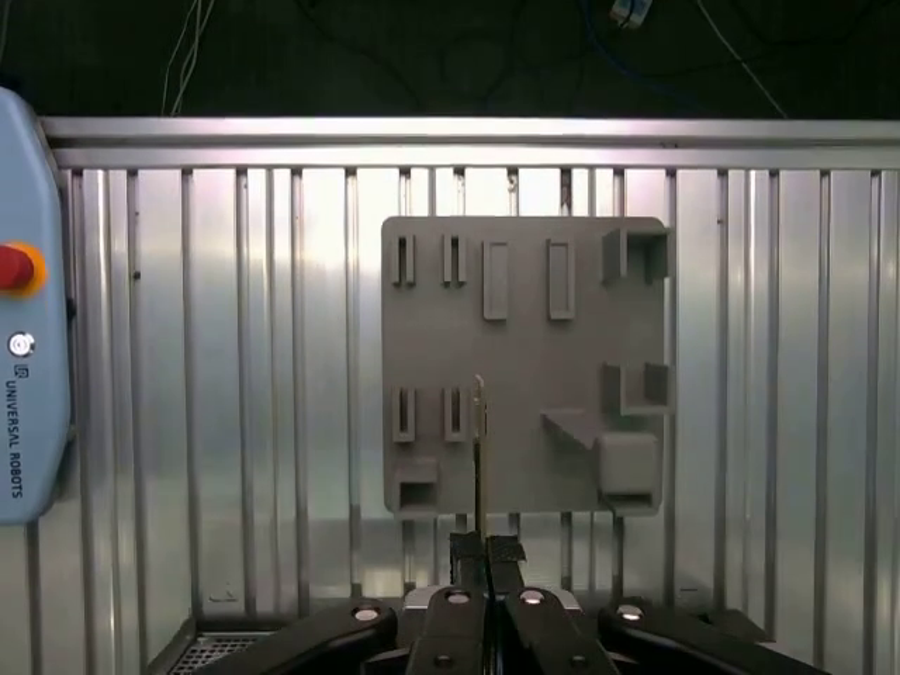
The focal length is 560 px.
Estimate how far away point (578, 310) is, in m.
0.408
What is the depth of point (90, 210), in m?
0.402
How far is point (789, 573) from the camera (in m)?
0.425
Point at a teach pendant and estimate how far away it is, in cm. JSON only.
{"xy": [28, 311], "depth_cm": 37.0}
